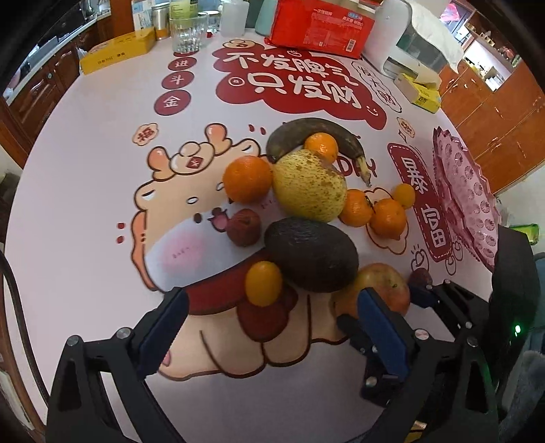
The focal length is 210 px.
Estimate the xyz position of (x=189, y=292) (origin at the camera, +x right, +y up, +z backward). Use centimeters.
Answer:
(-7.1, -5.3, -16.7)

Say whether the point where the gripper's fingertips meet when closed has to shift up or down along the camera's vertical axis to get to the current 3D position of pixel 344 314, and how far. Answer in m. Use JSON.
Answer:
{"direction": "down", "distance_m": 0.034}

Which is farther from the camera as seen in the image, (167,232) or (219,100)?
(219,100)

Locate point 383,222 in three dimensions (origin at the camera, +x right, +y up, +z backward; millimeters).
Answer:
(120, 10, -203)

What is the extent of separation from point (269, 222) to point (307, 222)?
1.89 inches

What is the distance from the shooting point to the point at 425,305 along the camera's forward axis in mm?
149

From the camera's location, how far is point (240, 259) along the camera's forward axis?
0.608 feet

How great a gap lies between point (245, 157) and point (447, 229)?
1.122ft

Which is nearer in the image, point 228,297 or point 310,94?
point 228,297

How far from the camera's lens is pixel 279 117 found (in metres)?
0.25

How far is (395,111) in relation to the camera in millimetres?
348

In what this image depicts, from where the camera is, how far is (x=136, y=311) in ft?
0.49

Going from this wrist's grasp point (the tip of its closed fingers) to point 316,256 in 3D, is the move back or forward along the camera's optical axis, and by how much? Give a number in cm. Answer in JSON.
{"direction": "forward", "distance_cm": 2.3}

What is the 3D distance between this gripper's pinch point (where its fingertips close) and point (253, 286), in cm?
3.1

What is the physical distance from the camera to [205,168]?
0.21 m

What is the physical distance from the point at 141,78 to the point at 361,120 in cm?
39.4

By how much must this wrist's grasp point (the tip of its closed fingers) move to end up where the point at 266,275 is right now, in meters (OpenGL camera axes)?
(-0.003, 0.001, -0.028)

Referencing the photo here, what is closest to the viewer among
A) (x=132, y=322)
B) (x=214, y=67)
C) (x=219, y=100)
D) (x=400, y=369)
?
(x=400, y=369)

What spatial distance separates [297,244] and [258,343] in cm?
9.4

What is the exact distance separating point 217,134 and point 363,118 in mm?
251

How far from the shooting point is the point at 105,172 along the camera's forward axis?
0.596ft

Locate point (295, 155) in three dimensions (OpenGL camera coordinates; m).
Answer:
(0.021, 0.065, -0.171)

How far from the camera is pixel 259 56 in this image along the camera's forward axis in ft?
1.03

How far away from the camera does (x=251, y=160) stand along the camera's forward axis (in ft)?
0.59

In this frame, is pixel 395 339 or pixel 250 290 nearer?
pixel 395 339

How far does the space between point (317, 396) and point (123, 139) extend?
0.37 metres

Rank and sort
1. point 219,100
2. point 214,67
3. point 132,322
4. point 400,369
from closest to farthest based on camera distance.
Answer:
point 400,369
point 132,322
point 219,100
point 214,67
